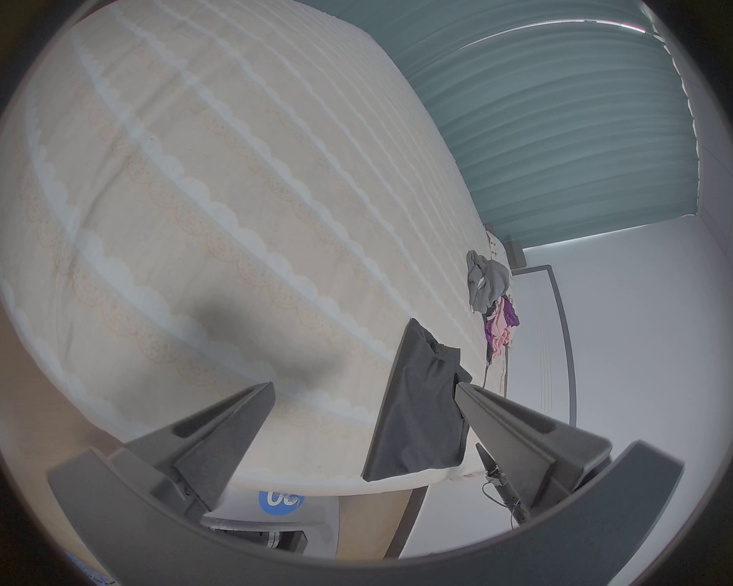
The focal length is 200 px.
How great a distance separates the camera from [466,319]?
0.509 meters

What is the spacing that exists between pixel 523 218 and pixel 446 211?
1455 millimetres

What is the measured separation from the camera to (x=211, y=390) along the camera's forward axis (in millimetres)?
99

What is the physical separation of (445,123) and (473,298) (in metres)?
1.349

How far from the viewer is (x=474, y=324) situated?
1.890 feet

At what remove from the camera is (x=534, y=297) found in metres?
1.201

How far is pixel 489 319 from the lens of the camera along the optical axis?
2.336 ft

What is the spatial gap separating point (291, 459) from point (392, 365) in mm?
153

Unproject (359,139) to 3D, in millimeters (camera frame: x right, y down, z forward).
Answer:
(-10, -240, 262)

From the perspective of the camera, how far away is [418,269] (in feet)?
1.066

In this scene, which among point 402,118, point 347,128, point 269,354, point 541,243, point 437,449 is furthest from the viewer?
point 541,243

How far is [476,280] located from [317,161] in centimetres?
55.8

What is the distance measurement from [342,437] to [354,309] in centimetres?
13.0

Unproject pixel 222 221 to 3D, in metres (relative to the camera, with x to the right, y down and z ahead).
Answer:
(-0.104, -0.052, 0.119)

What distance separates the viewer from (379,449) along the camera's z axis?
18.4 centimetres

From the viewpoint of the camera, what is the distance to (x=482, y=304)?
536mm

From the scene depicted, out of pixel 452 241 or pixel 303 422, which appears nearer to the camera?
pixel 303 422

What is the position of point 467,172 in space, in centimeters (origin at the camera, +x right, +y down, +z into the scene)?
(78.9, -95.0, 129.9)

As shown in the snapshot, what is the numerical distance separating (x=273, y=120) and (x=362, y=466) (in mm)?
384

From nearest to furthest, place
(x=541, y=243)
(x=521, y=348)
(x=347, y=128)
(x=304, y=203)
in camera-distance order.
1. (x=304, y=203)
2. (x=347, y=128)
3. (x=521, y=348)
4. (x=541, y=243)

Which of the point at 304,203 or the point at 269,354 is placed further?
the point at 304,203

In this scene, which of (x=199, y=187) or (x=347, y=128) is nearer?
(x=199, y=187)

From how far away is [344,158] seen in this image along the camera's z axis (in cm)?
22.8
